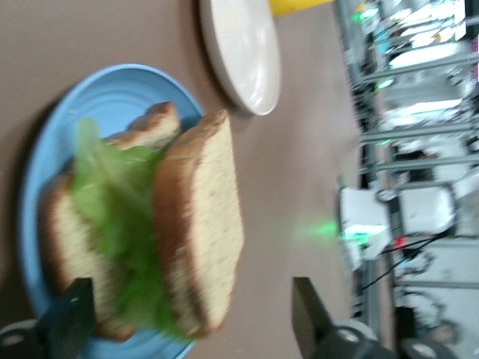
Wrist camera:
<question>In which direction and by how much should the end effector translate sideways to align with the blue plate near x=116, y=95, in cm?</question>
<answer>Close to 5.9 centimeters to the left.</answer>
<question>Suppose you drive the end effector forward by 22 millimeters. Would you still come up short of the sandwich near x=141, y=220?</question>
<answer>Yes</answer>
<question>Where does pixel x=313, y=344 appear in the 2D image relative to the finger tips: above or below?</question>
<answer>In the 2D image, pixel x=313, y=344 is below the finger tips.</answer>
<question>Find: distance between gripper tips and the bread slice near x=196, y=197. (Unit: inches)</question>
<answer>1.9 inches from the fingertips.</answer>
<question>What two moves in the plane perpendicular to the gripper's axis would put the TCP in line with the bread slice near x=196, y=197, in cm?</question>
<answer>It's 0.1 centimeters to the left and 3.3 centimeters up.</answer>
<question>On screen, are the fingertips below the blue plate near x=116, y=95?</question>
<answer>Yes.</answer>
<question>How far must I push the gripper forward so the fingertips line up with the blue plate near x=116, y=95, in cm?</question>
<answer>About 9.5 centimeters.</answer>
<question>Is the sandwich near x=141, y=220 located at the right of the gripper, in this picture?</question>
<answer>No</answer>
